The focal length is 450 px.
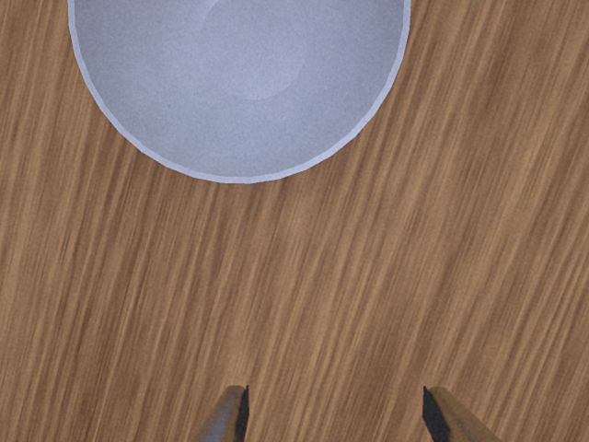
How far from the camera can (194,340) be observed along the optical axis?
0.917 feet

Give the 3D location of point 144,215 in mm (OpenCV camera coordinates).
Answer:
(-91, -4, 272)

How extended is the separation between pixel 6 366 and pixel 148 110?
19.2 centimetres

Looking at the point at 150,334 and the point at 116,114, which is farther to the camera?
the point at 150,334

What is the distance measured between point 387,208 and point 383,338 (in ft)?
0.261

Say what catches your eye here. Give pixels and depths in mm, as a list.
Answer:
- bowl (239, 77): 257 mm

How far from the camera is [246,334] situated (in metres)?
0.278

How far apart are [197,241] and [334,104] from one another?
11.4cm

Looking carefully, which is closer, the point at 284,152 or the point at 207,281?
the point at 284,152

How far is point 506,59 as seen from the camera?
9.98 inches

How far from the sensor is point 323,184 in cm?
26.6

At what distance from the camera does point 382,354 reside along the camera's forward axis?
0.276m

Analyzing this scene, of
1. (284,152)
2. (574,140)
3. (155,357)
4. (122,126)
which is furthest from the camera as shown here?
(155,357)

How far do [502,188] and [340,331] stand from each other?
0.128 meters

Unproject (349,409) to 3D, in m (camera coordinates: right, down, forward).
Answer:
(0.034, 0.118, 0.281)

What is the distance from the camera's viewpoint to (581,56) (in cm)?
25.2

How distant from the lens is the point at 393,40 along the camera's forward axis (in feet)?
0.683

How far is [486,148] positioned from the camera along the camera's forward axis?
25.9 cm
